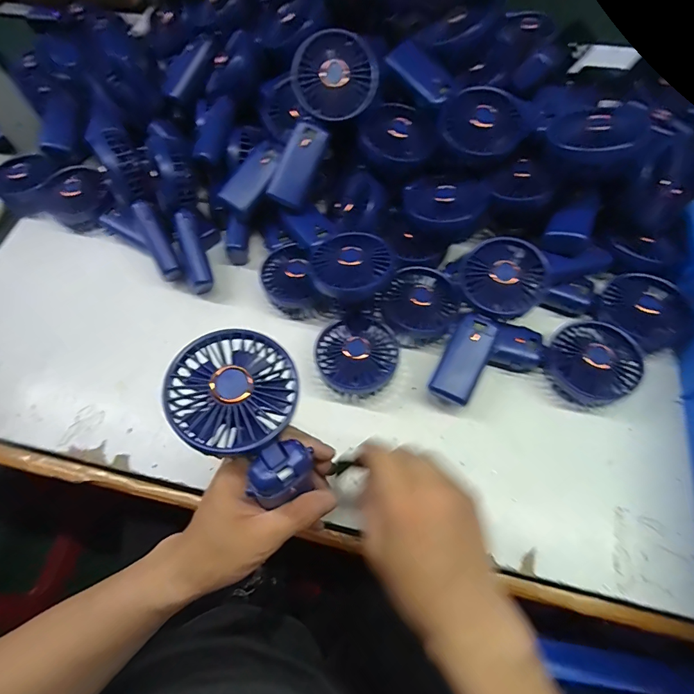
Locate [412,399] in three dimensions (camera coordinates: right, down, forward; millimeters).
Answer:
(71, 57, 442)

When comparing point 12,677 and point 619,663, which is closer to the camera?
point 12,677

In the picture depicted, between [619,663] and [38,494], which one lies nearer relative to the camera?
[619,663]

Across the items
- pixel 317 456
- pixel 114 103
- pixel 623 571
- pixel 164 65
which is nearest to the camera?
pixel 317 456

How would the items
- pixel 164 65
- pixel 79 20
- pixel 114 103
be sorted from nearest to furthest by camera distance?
1. pixel 114 103
2. pixel 164 65
3. pixel 79 20

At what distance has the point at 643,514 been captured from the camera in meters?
0.382

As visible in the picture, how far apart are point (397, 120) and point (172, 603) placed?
1.630 ft

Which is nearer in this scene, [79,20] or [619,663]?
[619,663]

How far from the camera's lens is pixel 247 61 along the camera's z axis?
0.494 m

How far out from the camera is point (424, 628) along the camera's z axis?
249 mm

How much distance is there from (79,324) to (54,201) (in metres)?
0.185

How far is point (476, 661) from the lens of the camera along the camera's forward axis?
0.242m

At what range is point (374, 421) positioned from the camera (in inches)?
17.10

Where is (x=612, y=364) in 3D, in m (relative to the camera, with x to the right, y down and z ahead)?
(0.264, 0.018, 0.408)

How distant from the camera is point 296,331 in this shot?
48.0 cm

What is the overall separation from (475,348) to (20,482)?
0.993 metres

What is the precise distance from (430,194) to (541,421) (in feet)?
0.894

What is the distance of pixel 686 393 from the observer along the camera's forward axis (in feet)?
1.371

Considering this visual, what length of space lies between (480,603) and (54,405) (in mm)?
462

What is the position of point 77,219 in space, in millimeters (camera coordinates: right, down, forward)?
(-363, -172, 552)

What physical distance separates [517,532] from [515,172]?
372 mm

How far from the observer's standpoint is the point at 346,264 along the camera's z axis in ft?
1.343

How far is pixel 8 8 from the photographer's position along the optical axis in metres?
0.965
